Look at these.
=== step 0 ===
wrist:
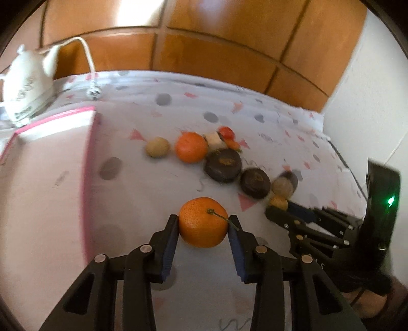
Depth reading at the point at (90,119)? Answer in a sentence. The point at (90,119) lies at roughly 185 millimeters from the camera.
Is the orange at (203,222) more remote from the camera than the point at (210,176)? Nope
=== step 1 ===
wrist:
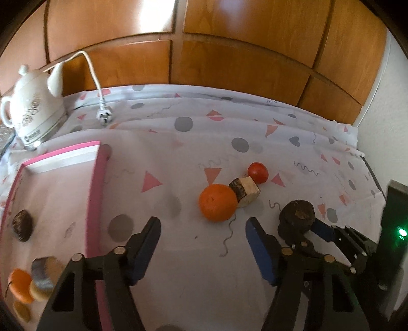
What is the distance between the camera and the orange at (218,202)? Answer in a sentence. Judging by eye, the orange at (218,202) is 148 millimeters from the camera.
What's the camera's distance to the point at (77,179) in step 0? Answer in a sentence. Looking through the camera, the point at (77,179) in step 0 is about 136 millimeters away.
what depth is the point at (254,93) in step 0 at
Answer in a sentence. In camera coordinates, the point at (254,93) in step 0 has a depth of 452 millimeters.
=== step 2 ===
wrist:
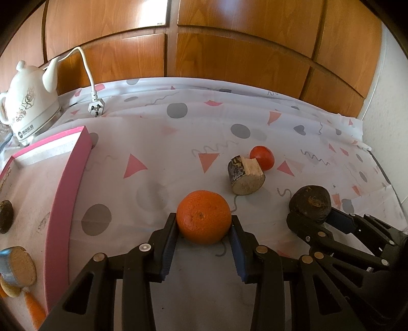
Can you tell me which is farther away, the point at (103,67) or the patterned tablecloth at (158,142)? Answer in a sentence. Between the point at (103,67) and the patterned tablecloth at (158,142), the greater distance from the camera belongs to the point at (103,67).
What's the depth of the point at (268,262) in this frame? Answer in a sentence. Seen from the camera, the point at (268,262) lies at a depth of 63 millimeters.
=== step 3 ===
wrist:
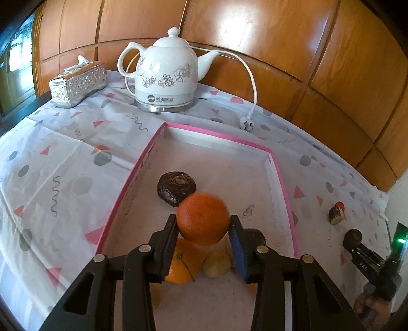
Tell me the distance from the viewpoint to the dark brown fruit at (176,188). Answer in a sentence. The dark brown fruit at (176,188) has a depth from the camera of 162 millimeters.
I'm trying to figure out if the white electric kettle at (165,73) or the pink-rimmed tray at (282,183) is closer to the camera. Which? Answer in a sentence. From the camera's viewpoint, the closer of the white electric kettle at (165,73) and the pink-rimmed tray at (282,183) is the pink-rimmed tray.
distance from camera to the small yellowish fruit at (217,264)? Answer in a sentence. The range from the camera to the small yellowish fruit at (217,264) is 118 millimeters.
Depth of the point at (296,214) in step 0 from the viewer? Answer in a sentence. The estimated depth of the point at (296,214) in step 0 from the camera is 174 millimeters.
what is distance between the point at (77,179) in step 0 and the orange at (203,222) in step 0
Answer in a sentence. A straight line from the point at (77,179) in step 0 to the orange at (203,222) in step 0 would be 148 millimeters long.
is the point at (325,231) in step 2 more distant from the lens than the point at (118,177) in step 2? Nope
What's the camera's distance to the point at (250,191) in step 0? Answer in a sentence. In camera coordinates, the point at (250,191) in step 0 has a depth of 187 millimeters.
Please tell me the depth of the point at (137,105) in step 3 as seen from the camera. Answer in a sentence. In camera coordinates, the point at (137,105) in step 3 has a depth of 316 millimeters.
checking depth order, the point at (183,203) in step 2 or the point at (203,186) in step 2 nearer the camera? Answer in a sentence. Of the point at (183,203) in step 2 and the point at (203,186) in step 2, the one in front from the camera's view is the point at (183,203) in step 2.
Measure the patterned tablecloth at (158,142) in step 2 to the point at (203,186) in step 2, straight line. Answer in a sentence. The distance separating the patterned tablecloth at (158,142) in step 2 and the point at (203,186) in step 2 is roughly 82 millimeters.
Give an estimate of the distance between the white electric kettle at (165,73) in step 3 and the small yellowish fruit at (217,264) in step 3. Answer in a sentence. The distance from the white electric kettle at (165,73) in step 3 to the small yellowish fruit at (217,264) in step 3 is 318 millimeters.
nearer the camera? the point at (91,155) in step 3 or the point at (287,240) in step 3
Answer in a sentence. Measured from the camera, the closer of the point at (91,155) in step 3 and the point at (287,240) in step 3 is the point at (287,240) in step 3.
